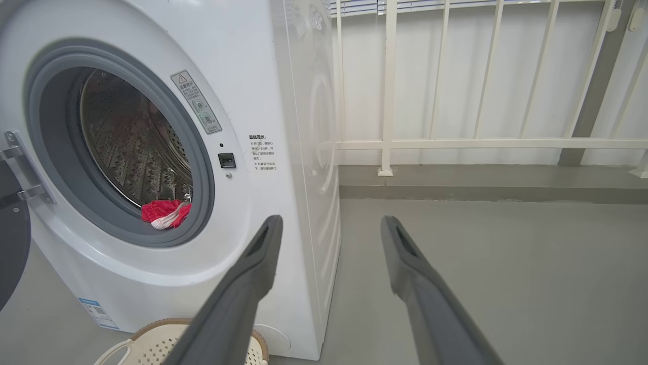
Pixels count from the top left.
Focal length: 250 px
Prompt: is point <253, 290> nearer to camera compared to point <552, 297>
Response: Yep.

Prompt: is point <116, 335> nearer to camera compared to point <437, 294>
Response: Nope.

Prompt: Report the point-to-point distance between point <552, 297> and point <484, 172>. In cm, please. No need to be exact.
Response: About 64 cm.

